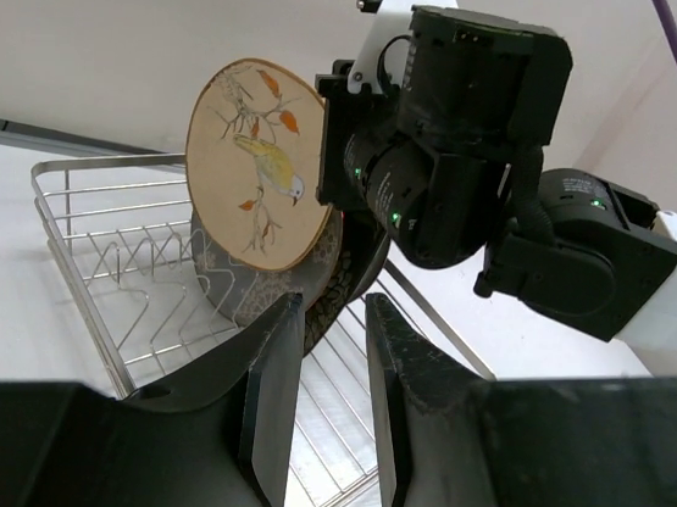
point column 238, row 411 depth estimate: 7 cm
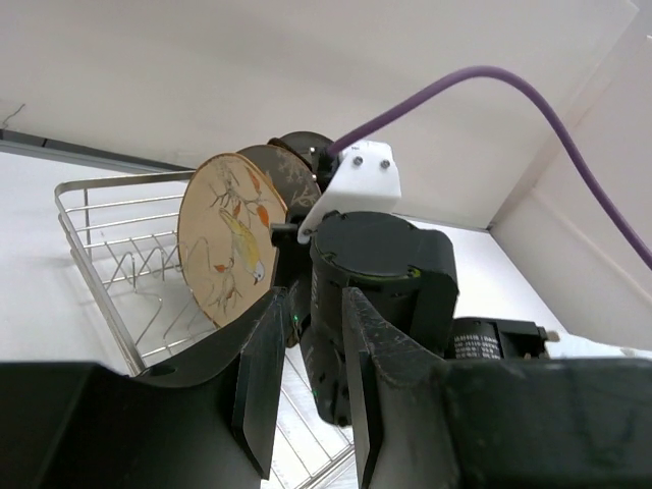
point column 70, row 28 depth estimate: 53 cm
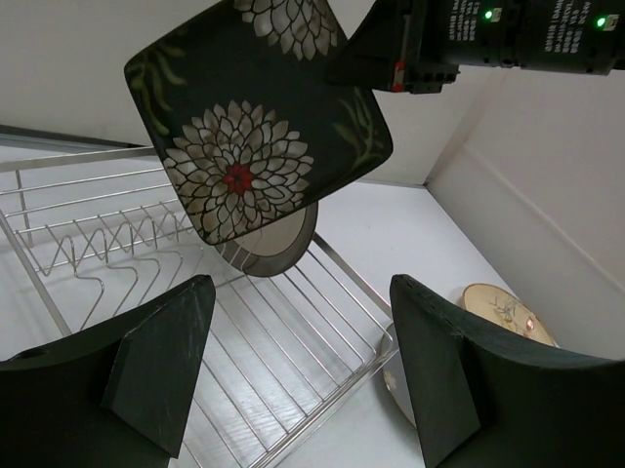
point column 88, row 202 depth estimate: 54 cm
